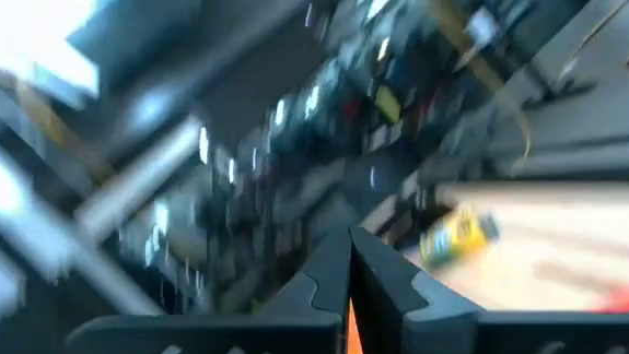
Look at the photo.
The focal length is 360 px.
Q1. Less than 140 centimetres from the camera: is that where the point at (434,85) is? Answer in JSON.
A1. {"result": false}

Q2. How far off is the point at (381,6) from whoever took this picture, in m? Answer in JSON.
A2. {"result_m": 3.517}

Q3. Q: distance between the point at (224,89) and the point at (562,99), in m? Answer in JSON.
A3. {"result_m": 2.984}

